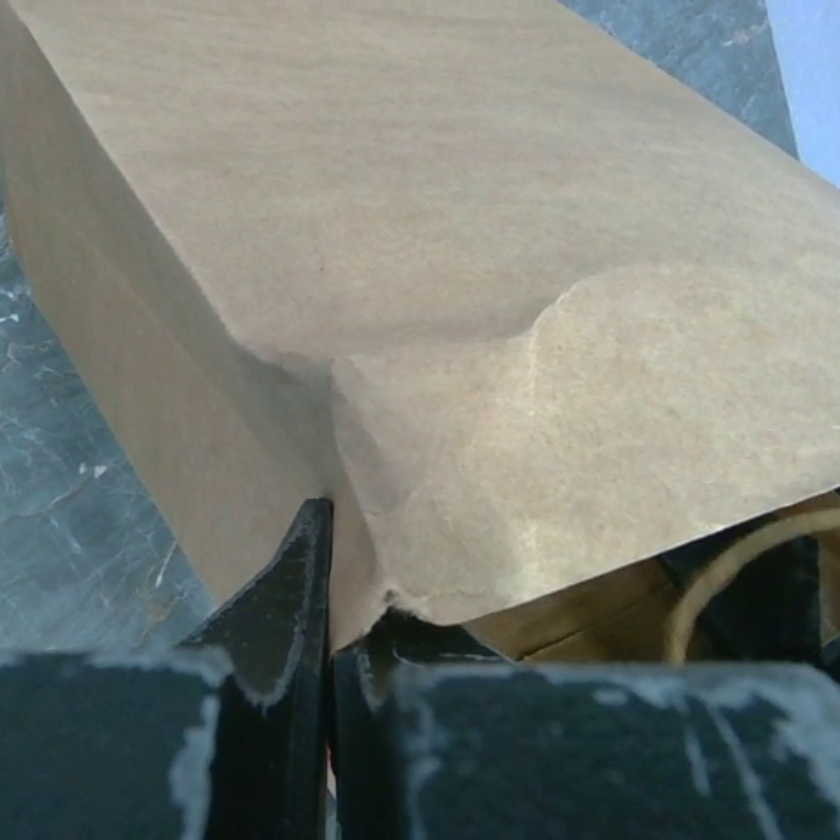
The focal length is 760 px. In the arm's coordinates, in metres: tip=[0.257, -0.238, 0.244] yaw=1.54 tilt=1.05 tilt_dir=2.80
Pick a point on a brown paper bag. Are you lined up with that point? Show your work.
Brown paper bag: pixel (328, 244)
Going straight down, the gripper lands at: (104, 504)
Gap right in the image: about 0.006 m
Gap up in the image: about 0.060 m
Image right, in the arm's axes = (cos(yaw), sin(yaw)) = (cos(1.54), sin(1.54)) = (0.031, 1.000)
Image up, in the arm's axes = (-sin(yaw), cos(yaw)) = (-1.000, 0.031)
Move = gap right * image right + gap up * image up = 0.006 * (0.031, 1.000) + 0.060 * (-1.000, 0.031) = (-0.060, 0.008) m
New position = tip + move = (0.257, -0.238) + (-0.060, 0.008) = (0.197, -0.230) m
Length of the move = sqrt((-0.060)^2 + 0.008^2) = 0.061 m
Lined up (within 0.02 m)? 0.061 >= 0.02, so no
